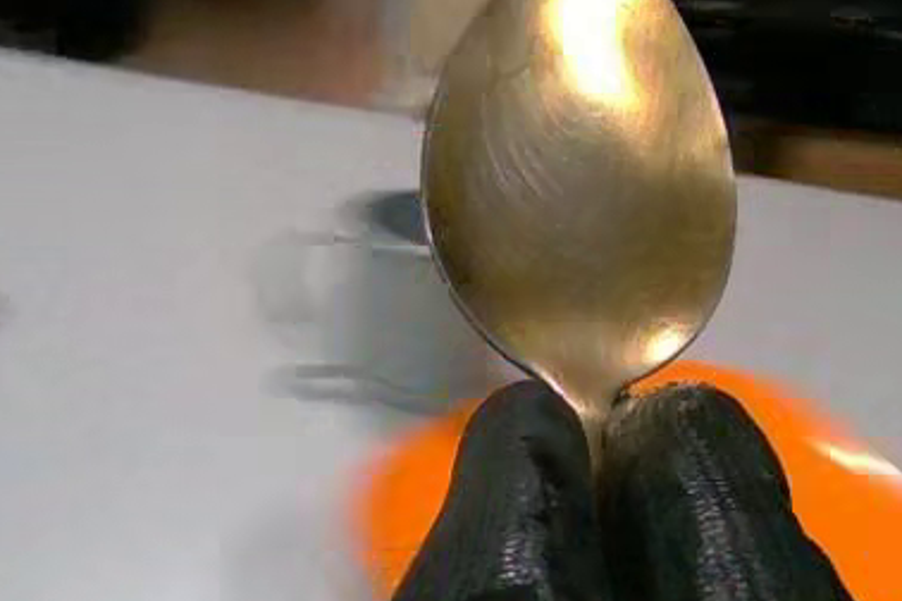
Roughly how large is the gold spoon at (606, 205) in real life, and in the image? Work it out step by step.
Actual size ~ 4.6 cm
Edge pixels: (466, 31), (704, 326)
Apparent size = sqrt((704 - 466)**2 + (326 - 31)**2) = 379 px
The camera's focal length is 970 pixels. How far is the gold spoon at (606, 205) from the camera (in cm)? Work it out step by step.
Depth = focal length * actual size / apparent size = 970 * 4.6 / 379 = 11.8 cm
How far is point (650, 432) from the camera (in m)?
0.089
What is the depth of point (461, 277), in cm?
11.3
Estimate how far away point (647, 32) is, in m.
0.117
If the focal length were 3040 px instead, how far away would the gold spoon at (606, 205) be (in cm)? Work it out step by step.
Depth = focal length * actual size / apparent size = 3040 * 4.6 / 379 = 36.9 cm
